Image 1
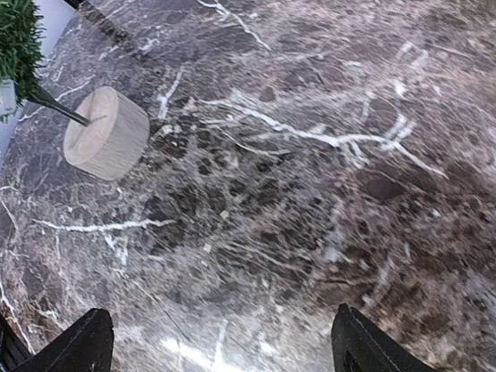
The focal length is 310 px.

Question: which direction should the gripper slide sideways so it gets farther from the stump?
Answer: right

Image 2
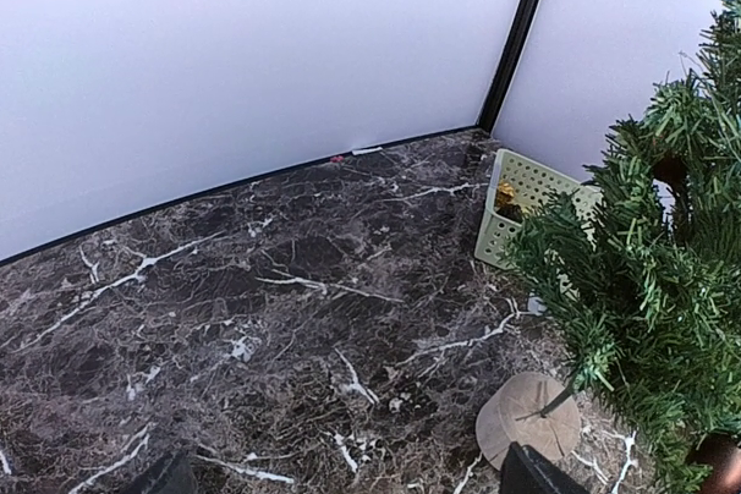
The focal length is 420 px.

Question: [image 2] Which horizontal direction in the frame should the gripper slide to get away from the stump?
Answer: left

